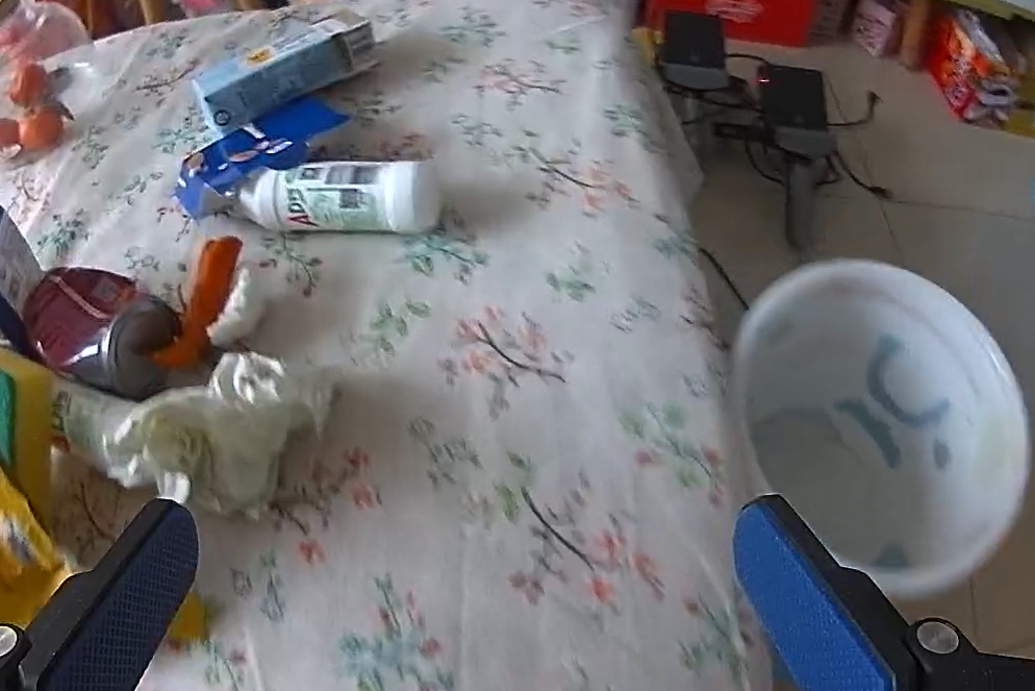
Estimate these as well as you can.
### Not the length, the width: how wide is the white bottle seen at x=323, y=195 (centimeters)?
Maybe 3.6 cm.

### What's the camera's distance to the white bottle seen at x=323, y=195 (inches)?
Roughly 12.5 in.

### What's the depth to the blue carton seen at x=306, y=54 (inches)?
Roughly 14.5 in from the viewpoint.

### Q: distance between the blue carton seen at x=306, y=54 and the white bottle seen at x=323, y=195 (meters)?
Somewhere around 0.119 m.

